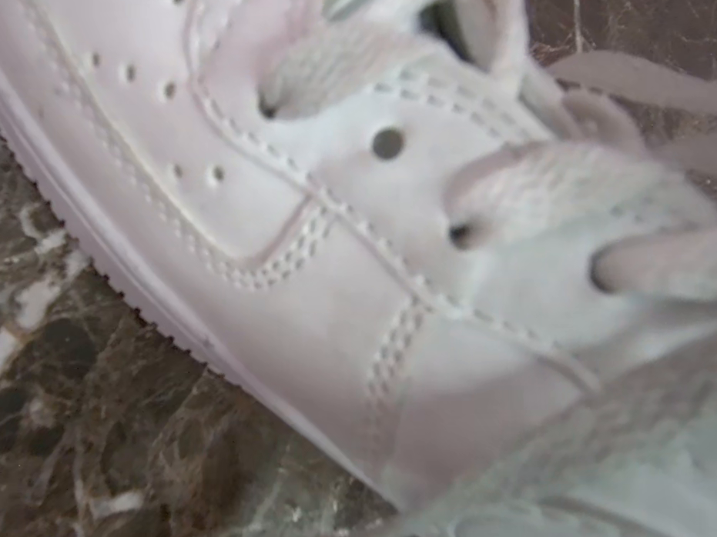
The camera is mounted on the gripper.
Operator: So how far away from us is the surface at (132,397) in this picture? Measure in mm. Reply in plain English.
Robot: From the lens, the surface at (132,397) is about 111 mm away.
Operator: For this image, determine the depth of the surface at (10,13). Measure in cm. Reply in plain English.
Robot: From where the picture was taken, the surface at (10,13) is about 7.3 cm away.
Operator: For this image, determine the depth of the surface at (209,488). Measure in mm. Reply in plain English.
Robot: The range from the camera to the surface at (209,488) is 117 mm.
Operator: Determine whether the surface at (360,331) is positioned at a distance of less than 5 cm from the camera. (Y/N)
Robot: N
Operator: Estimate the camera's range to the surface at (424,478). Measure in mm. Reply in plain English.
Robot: In camera coordinates, the surface at (424,478) has a depth of 77 mm.
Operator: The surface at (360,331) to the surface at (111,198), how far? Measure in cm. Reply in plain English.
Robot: A string stretched from the surface at (360,331) to the surface at (111,198) would measure 4.6 cm.
